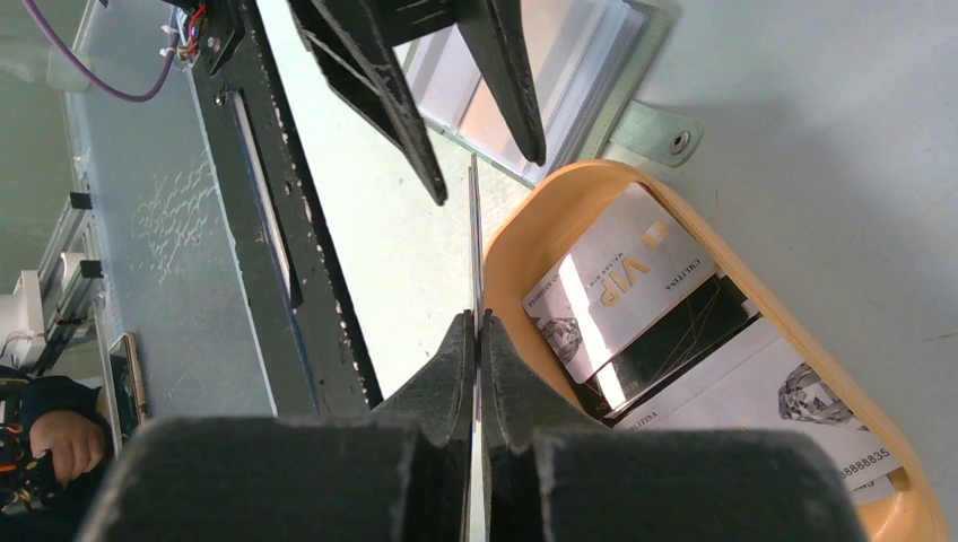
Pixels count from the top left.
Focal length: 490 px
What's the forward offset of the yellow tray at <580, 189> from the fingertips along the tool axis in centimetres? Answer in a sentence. That'd be 9.2 cm.
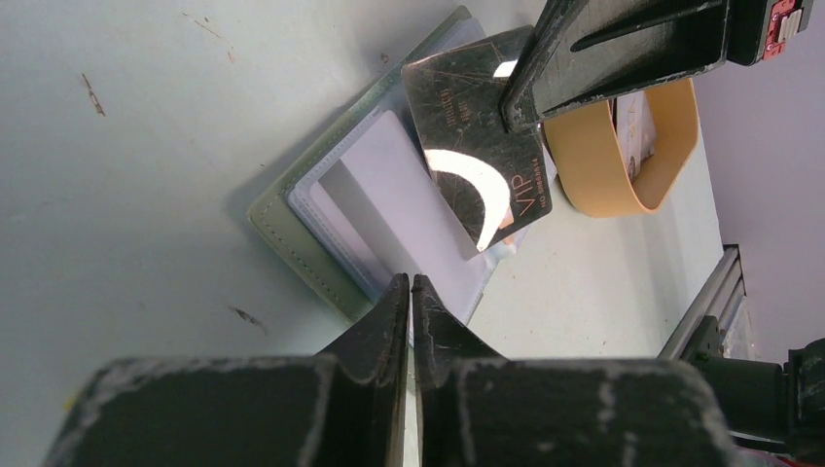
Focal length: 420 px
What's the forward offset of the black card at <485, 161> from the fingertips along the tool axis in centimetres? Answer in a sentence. That'd be 5.5 cm.
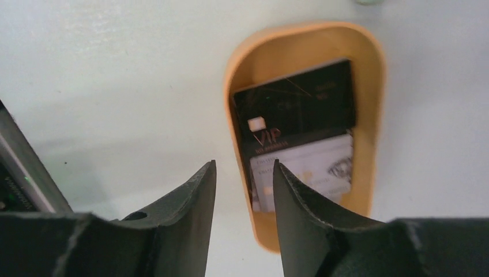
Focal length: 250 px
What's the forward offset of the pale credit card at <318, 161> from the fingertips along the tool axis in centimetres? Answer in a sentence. That'd be 3.3 cm.
